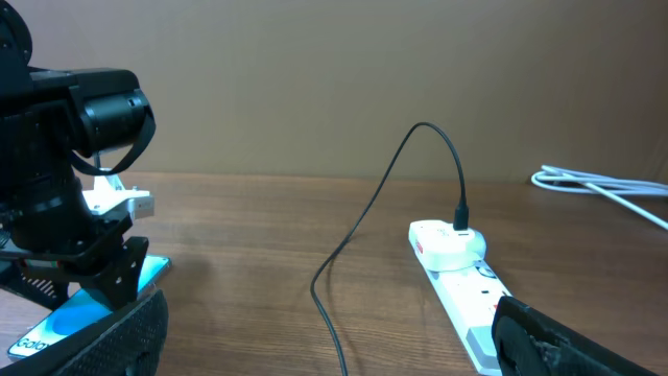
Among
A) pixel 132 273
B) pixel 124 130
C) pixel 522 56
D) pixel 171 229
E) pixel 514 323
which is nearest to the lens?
pixel 514 323

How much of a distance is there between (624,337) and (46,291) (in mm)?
542

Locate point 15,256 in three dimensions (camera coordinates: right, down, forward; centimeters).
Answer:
(-24.8, 5.5, 26.4)

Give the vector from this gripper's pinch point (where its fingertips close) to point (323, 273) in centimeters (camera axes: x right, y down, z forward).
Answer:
(-0.9, 6.5, 29.8)

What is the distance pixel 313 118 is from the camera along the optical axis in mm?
608

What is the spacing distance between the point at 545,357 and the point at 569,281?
387 millimetres

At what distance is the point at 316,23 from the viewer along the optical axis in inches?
21.16

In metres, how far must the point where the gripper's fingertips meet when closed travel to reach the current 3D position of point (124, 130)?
0.28

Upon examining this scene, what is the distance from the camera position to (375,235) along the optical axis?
1.529ft

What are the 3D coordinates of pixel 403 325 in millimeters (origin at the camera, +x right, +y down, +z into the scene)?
(70, 133, 325)

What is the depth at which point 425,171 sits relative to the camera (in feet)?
2.09

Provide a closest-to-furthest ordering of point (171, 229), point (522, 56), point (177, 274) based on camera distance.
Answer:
point (177, 274) < point (171, 229) < point (522, 56)

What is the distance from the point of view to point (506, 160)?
0.61m

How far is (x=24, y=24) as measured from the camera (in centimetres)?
22.4

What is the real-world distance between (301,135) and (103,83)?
0.37 m

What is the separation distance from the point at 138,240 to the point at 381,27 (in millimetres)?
454

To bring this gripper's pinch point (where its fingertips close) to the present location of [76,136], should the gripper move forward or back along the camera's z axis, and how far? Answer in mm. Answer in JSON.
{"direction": "forward", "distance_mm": 171}

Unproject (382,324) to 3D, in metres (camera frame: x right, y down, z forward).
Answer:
(0.050, 0.133, 0.327)

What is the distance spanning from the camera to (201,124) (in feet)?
2.07

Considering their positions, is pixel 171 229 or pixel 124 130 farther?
pixel 171 229

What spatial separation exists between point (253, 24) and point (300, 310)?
44.9cm

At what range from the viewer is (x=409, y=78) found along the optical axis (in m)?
0.56

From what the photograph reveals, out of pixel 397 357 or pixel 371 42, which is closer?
pixel 397 357

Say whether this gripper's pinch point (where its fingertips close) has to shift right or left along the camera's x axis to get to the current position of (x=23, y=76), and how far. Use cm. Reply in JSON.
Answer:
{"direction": "left", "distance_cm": 20.7}

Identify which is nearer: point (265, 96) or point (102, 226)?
point (102, 226)

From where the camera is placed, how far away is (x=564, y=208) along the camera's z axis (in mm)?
535

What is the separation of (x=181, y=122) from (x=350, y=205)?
357mm
